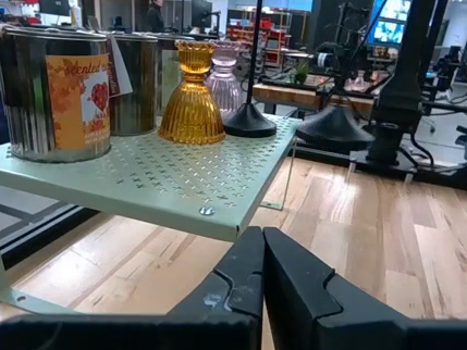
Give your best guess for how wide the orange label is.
4.3 cm
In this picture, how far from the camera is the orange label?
24.7 cm
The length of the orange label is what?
6.6 cm
